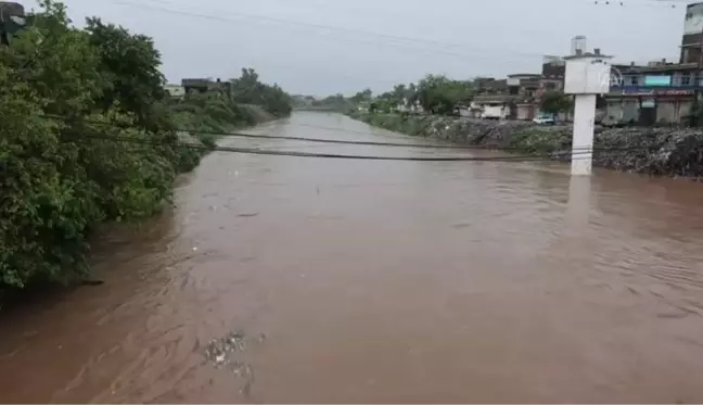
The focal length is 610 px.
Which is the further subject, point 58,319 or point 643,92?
point 643,92

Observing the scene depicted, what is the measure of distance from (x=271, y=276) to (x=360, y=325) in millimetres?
2633

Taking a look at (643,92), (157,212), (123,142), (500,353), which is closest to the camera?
(500,353)

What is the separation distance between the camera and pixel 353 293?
9.38 m

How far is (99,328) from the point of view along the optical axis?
7.90 meters

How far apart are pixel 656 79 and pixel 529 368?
27.8 meters

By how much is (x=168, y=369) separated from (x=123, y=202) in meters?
4.40

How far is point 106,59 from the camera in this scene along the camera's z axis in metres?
16.1

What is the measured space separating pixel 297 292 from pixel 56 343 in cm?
342

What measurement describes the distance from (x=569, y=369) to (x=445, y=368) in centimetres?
139

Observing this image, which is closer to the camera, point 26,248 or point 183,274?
point 26,248

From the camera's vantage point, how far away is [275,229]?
13.8 metres

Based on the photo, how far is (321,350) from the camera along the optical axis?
23.9 ft

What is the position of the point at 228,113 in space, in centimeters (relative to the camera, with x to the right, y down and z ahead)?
(-1053, -761, 5219)

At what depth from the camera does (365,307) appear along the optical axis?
8750 mm

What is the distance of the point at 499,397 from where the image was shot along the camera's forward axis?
6.24 meters

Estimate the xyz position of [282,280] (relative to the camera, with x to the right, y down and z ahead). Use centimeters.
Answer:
(-113, 128, 1000)

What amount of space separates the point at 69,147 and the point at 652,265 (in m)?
10.2

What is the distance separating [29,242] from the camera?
24.0 feet

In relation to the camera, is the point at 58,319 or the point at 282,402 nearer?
the point at 282,402

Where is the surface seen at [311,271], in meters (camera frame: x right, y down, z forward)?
(-0.68, 1.20, 10.52)

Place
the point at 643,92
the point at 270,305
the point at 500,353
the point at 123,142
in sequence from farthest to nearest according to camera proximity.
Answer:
the point at 643,92
the point at 123,142
the point at 270,305
the point at 500,353

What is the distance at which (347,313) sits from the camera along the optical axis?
28.0 feet
